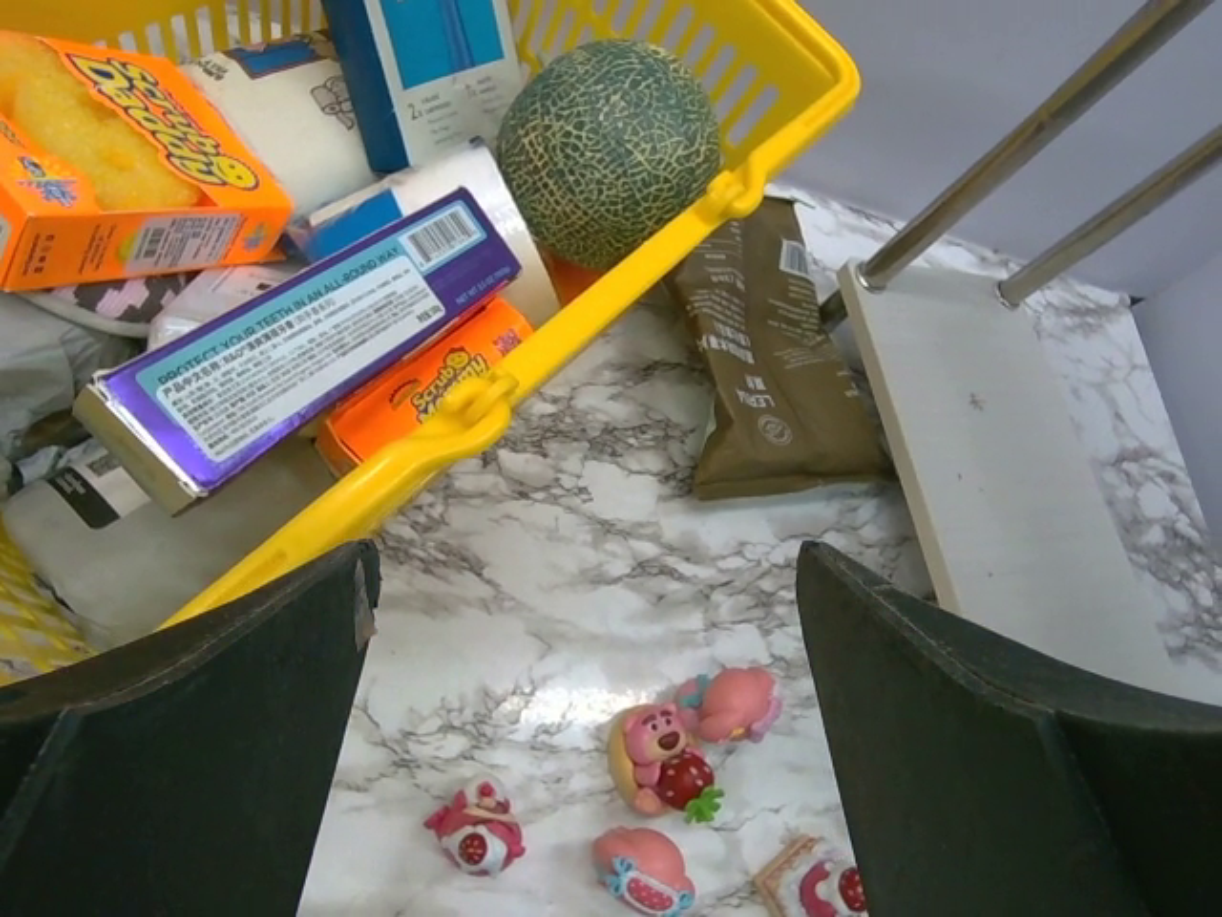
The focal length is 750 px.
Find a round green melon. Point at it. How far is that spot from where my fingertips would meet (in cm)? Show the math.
Where the fingertips would meet: pixel (584, 562), depth ≈ 14.9 cm
Round green melon: pixel (608, 144), depth ≈ 35.8 cm
Forward = object depth - fingertip depth = 35.8 - 14.9 = 20.9 cm
Right of the fingertips ≈ 0.3 cm
Down from the fingertips ≈ -17.4 cm
Total distance = √(forward² + right² + down²) = √(20.9² + 0.3² + (-17.4)²) = 27.2 cm
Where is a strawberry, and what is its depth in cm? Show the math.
Pixel: (684, 782)
Opposite edges: (662, 763), (718, 806)
Span in pixels = √((718 - 662)² + (806 - 763)²) = 71 px
True span ≈ 3.7 cm
Depth = focal length × true span / span in pixels = 750 × 3.7 / 71 = 39.1 cm
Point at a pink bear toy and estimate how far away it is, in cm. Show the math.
Pixel: (732, 705)
Opposite edges: (681, 710), (780, 702)
Span in pixels = √((780 - 681)² + (710 - 702)²) = 99 px
True span ≈ 6.0 cm
Depth = focal length × true span / span in pixels = 750 × 6.0 / 99 = 45.5 cm
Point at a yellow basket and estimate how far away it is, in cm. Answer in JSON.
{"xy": [774, 71], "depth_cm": 39.7}
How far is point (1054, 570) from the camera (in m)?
0.554
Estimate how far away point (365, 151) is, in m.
0.429
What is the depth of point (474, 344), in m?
0.347
